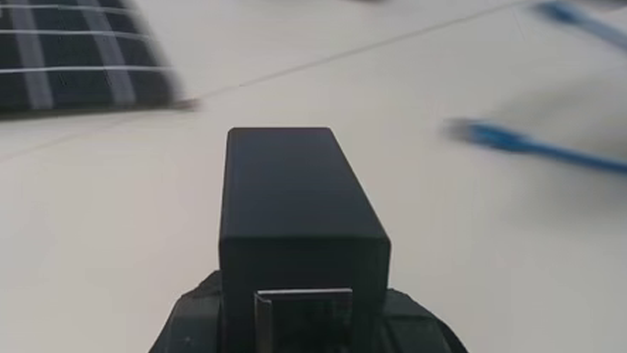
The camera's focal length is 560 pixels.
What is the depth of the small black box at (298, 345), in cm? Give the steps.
Actual span ~ 1.9 cm
Endpoints: (224, 347), (374, 344)
Span in the image = sqrt((374 - 224)**2 + (347 - 344)**2) = 150 px
Distance from the camera = focal length * actual span / span in the image = 560 * 1.9 / 150 = 7.1 cm
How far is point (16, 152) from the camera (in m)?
0.25
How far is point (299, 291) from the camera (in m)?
0.07
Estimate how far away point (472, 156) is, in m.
0.29
